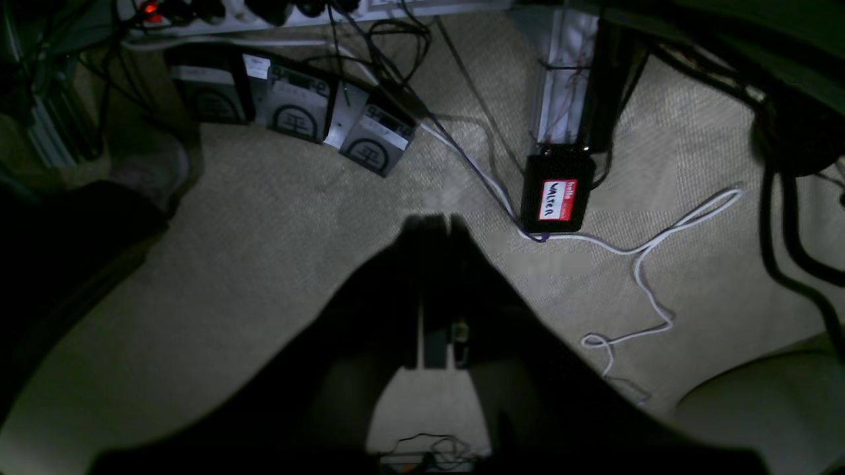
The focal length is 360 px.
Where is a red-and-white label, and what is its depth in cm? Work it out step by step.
Position in the image: (558, 189)
Edges: (555, 219), (560, 180)
Apparent size = sqrt((560 - 555)**2 + (219 - 180)**2) = 39 px
Actual size ~ 6.8 cm
Depth = focal length * actual size / apparent size = 360 * 6.8 / 39 = 62.8 cm
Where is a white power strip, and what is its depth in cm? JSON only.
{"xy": [241, 20], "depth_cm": 43.1}
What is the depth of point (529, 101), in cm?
58.0
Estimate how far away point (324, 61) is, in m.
0.544
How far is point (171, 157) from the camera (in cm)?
62.9
